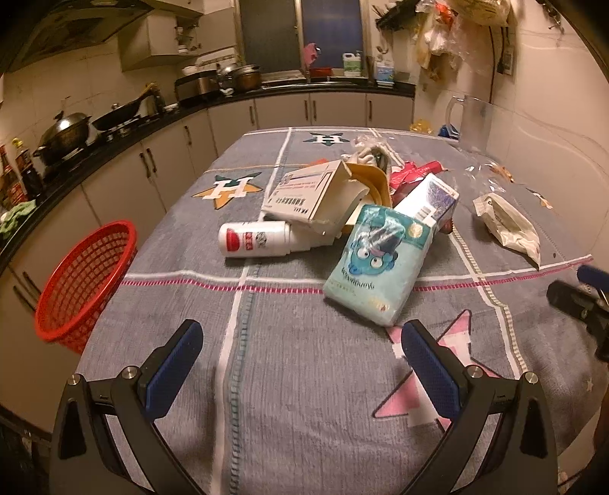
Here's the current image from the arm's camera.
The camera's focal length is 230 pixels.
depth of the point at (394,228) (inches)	6.0
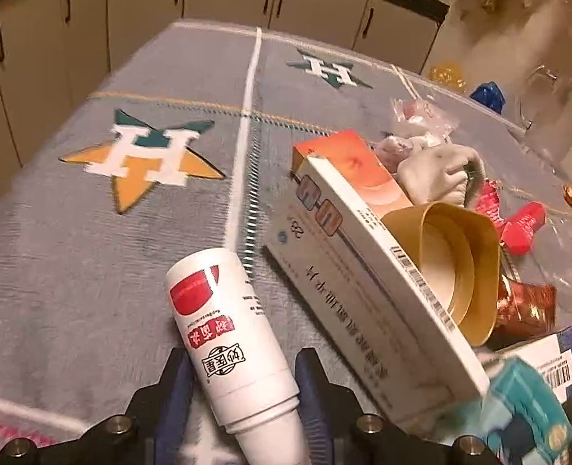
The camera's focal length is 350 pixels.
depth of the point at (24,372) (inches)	3.9
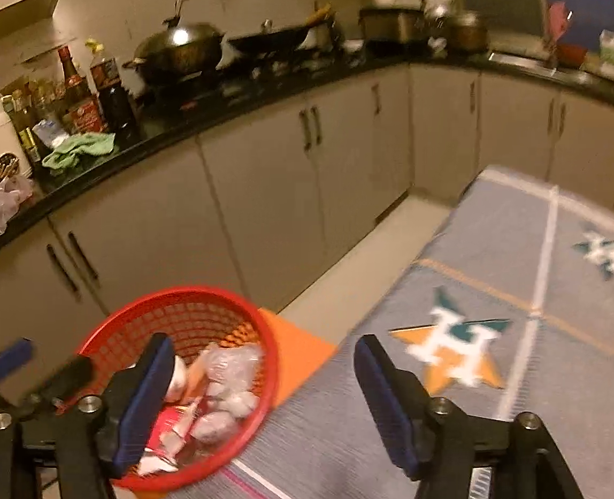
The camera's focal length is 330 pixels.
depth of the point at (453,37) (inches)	53.7
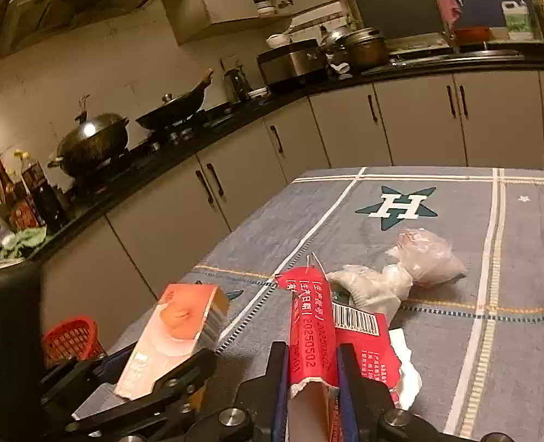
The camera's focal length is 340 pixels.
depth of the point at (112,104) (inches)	54.9
